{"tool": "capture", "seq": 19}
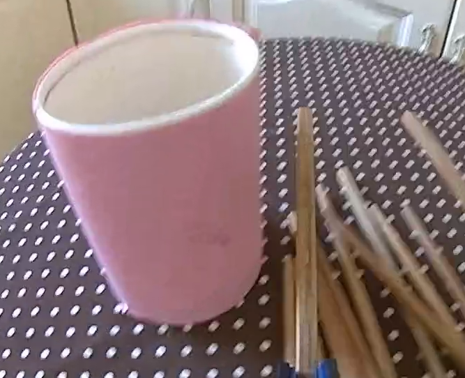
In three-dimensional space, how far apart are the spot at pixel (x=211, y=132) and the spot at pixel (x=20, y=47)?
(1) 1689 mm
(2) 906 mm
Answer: 2
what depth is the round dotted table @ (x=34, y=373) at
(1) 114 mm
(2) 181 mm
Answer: 2
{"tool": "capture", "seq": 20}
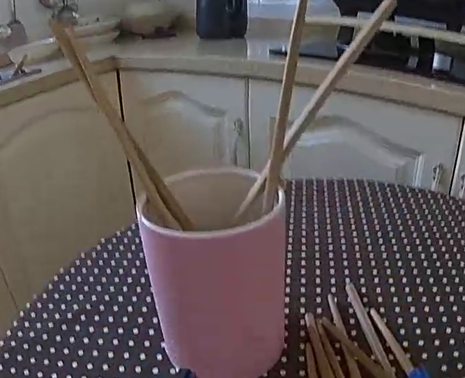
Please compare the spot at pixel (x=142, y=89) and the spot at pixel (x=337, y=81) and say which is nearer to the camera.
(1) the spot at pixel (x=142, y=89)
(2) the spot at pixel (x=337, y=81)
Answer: 2
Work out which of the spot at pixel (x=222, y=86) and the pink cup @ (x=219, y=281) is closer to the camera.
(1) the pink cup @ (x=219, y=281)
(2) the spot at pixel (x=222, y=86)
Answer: 1
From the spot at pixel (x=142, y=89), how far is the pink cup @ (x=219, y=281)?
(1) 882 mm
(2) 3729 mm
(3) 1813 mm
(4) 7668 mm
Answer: 1
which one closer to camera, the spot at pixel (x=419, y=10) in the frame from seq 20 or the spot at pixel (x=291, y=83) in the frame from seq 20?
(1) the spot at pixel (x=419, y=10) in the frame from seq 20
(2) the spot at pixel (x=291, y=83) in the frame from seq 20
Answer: 2
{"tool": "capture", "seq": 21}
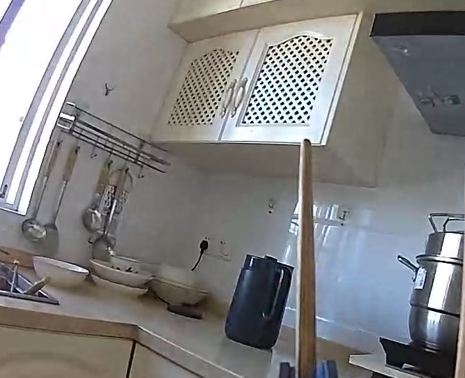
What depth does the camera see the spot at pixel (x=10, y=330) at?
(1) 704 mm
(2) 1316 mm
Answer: 1
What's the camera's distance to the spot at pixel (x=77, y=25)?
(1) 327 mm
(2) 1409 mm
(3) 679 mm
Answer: 2
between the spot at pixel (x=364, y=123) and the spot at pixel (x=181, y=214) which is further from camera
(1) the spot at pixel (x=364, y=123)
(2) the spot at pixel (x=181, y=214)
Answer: 2
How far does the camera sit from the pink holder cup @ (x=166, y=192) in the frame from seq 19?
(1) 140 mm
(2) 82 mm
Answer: 1
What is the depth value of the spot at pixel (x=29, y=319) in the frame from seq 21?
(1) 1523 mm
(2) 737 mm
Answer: 2
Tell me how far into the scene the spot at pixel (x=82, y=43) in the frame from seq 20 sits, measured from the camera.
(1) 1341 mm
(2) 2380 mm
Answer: 1
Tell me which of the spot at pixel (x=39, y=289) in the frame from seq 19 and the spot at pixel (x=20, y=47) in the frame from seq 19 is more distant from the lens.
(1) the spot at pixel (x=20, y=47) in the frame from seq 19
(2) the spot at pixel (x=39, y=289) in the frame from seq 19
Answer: 1
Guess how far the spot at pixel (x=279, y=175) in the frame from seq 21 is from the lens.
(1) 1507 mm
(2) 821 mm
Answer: 1
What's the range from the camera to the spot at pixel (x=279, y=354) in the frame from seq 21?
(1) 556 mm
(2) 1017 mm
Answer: 2
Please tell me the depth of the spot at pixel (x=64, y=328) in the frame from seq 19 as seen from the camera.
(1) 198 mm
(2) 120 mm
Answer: 1
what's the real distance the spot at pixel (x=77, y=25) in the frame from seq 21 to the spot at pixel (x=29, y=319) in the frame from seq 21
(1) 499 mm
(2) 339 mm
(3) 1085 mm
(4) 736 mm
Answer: 3
